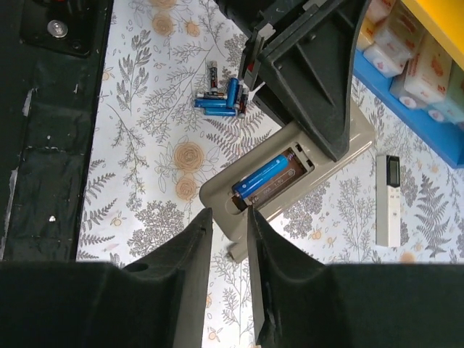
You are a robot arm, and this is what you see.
What's the span of the white remote control along its longest direction?
Answer: 148 millimetres
The blue battery at 250,184 or the white remote control: which one is farther away from the camera?
Answer: the white remote control
